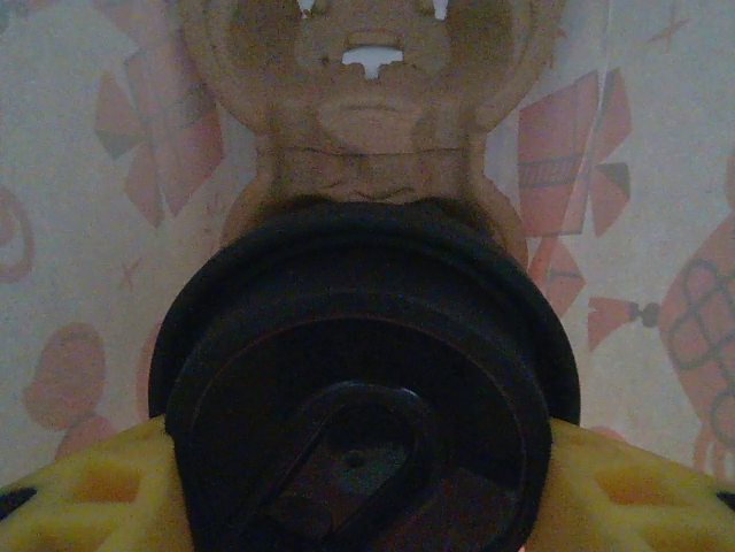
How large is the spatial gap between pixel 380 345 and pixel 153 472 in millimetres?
41

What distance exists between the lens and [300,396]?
0.268ft

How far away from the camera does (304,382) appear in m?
0.081

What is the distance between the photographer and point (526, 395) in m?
0.075

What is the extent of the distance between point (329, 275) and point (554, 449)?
4.8 cm

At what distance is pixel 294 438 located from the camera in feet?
0.266

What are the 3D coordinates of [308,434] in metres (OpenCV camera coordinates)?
(-0.011, 0.029, 0.080)

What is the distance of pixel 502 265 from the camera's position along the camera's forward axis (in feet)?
0.279

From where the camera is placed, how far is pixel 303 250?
0.085m

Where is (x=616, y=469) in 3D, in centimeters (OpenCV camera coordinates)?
(3.8, 3.0, 6.9)

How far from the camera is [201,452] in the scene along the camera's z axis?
0.252 feet

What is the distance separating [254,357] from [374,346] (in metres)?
0.021

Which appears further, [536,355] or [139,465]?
[536,355]

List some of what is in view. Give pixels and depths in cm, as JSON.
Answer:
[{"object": "takeout coffee cup", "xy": [368, 345], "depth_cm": 7.8}]

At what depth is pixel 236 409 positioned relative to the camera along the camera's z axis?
8.1 centimetres

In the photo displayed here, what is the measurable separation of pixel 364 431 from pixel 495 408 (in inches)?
0.96
